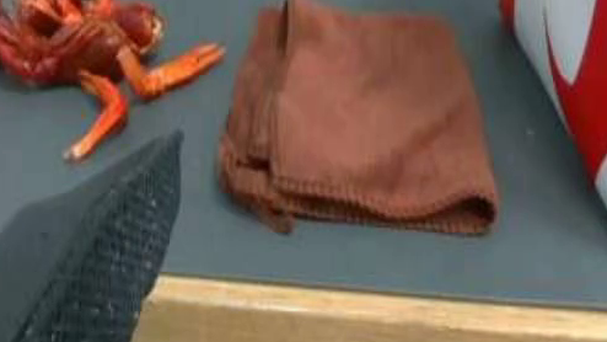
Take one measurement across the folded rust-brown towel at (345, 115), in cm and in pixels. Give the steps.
Real span ≈ 14.7 cm
Edges: (228, 113), (483, 118)
Span in pixels = √((483 − 228)² + (118 − 113)²) = 255 px
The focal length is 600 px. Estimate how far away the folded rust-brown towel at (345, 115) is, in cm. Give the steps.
Distance = focal length × real span / span in pixels = 600 × 14.7 / 255 = 34.6 cm
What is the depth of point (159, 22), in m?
0.408
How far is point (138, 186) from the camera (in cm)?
10.1
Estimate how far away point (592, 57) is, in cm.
32.2
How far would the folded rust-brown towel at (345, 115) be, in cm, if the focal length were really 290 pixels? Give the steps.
Distance = focal length × real span / span in pixels = 290 × 14.7 / 255 = 16.7 cm
